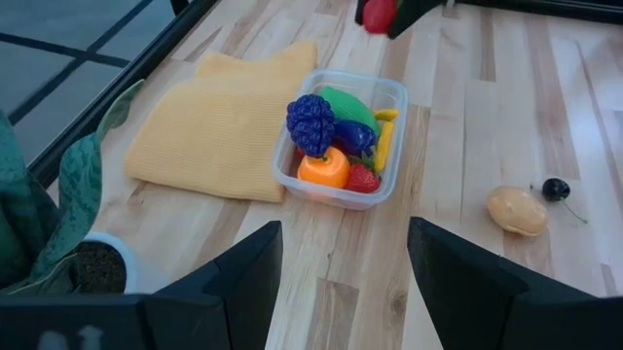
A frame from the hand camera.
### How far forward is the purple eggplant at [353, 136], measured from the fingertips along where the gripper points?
Still 0.228 metres.

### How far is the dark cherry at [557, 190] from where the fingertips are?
Approximately 0.334 metres.

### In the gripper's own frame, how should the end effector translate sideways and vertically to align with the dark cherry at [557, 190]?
Go 0.248 metres right and 0.070 metres down.

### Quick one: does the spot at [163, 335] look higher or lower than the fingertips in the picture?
The spot at [163, 335] is lower in the picture.

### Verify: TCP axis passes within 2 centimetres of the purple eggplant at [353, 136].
no

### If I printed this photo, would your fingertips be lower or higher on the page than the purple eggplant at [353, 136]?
The fingertips are lower in the photo.

